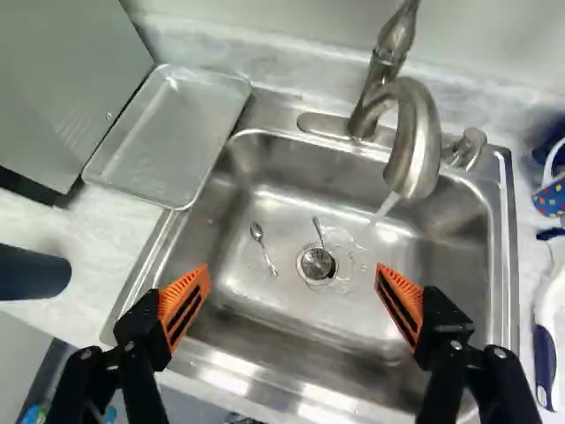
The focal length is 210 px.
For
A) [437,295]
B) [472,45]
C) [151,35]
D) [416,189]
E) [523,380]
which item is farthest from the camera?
[151,35]

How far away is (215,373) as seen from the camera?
1.039 ft

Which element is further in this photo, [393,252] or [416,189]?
[393,252]

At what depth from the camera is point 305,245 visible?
0.588 metres

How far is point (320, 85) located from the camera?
44.6 cm

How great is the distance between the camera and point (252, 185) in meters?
0.580

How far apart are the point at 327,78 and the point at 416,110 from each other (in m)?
0.299

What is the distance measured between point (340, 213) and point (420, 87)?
15.72 inches

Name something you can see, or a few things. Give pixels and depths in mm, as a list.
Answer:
- teaspoon (263, 247): 584 mm
- shallow metal tray (168, 132): 444 mm
- sink (256, 305): 537 mm

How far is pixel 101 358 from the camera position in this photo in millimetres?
102

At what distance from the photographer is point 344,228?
0.593 meters

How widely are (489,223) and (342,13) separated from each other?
45.1 centimetres

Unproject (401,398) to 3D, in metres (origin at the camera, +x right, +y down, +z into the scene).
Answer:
(0.176, 0.283, 0.330)

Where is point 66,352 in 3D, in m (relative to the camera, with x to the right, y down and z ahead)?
(-1.211, 0.707, 1.092)

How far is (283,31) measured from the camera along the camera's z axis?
39.5 cm

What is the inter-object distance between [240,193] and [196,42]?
1.092 ft

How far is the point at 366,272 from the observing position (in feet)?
1.845

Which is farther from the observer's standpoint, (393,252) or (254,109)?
(393,252)
